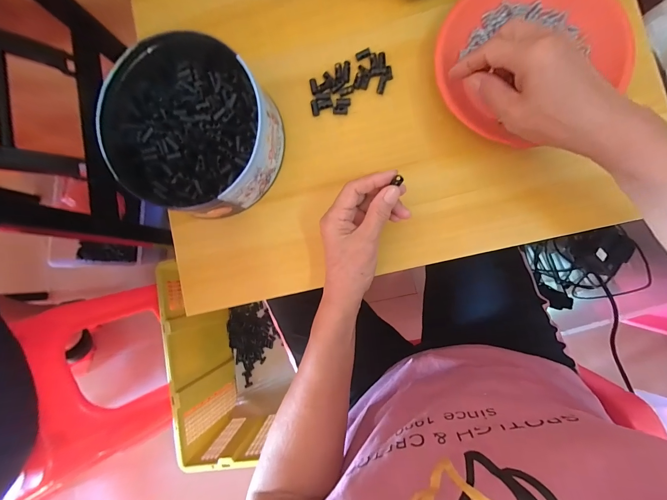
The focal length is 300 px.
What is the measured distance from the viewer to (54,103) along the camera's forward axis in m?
0.900

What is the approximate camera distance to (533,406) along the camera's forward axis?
228 millimetres

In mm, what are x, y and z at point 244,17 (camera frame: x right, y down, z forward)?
(-113, -294, 373)

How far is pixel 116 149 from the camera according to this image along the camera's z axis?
0.334 m

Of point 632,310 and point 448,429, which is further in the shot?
point 632,310

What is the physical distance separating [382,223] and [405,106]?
0.163m

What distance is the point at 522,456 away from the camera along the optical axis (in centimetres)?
18.0

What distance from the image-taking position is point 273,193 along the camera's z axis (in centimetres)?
38.3

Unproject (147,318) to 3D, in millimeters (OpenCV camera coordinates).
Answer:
(-644, 239, 1020)

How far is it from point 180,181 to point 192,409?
1.985 feet

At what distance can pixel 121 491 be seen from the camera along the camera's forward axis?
113.1 centimetres

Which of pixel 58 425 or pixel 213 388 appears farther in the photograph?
pixel 213 388

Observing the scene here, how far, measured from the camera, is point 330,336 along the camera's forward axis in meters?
0.307

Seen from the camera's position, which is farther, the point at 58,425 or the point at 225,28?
the point at 58,425

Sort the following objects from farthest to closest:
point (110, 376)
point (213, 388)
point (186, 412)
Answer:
point (110, 376) → point (213, 388) → point (186, 412)

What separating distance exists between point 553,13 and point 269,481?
587mm

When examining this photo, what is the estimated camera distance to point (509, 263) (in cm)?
44.3

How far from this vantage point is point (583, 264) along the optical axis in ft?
1.881

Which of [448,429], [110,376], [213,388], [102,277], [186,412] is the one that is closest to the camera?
[448,429]

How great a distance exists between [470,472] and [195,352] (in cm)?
73.7

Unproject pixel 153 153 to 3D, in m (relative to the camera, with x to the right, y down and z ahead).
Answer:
(-0.220, -0.118, 0.360)

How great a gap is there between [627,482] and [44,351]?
727mm

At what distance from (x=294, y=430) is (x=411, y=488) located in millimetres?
145
